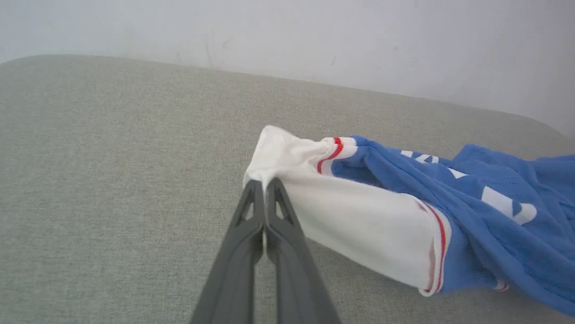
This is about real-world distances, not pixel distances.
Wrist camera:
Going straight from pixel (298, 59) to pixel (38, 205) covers 502 mm.
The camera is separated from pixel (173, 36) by 486 mm.
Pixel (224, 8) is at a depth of 463 mm.
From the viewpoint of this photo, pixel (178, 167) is 234 mm away.
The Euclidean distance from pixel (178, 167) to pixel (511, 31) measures 750 mm.
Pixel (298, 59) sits 559 mm from the camera.
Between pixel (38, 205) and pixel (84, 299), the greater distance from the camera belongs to pixel (38, 205).
